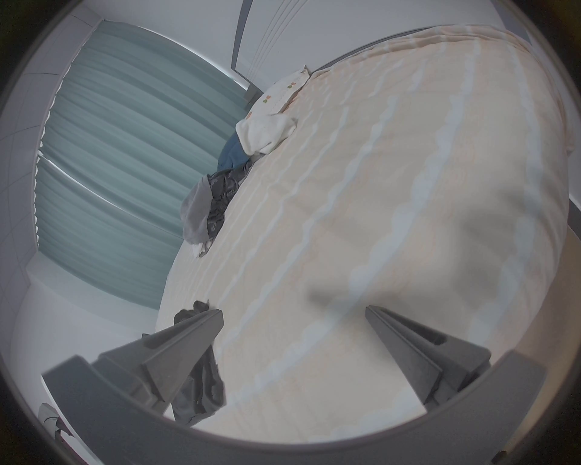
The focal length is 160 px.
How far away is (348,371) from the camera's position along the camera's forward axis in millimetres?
78

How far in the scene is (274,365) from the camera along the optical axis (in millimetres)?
118

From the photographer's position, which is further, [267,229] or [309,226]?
[267,229]

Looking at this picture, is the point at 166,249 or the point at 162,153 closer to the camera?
the point at 162,153

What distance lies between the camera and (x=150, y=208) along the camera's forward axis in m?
1.322

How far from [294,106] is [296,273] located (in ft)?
2.014

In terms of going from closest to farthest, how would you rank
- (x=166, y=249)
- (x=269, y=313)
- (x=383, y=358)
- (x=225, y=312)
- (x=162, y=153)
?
(x=383, y=358)
(x=269, y=313)
(x=225, y=312)
(x=162, y=153)
(x=166, y=249)

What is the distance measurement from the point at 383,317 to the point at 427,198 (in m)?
0.083

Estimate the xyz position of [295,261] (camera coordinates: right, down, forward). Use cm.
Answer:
(0.6, 2.9, 15.9)

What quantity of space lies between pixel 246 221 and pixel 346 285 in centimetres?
24.5

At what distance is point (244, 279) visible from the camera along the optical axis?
0.219 m

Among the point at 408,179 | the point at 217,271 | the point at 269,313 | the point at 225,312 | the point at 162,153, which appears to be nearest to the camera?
the point at 408,179

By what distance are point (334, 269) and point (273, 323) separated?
82mm

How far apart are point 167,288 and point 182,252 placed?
1.124 feet

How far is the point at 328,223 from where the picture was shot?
0.147 metres

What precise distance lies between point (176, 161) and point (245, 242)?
1566mm

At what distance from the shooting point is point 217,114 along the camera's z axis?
3.846ft

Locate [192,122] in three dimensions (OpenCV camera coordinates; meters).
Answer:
(-0.900, -1.017, 1.111)

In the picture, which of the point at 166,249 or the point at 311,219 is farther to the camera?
the point at 166,249

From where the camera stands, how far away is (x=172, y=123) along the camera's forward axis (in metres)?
1.033

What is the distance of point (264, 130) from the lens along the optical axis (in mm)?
343

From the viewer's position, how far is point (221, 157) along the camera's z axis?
1.512 ft

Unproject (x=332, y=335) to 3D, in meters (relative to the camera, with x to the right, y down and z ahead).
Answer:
(0.030, 0.073, 0.098)
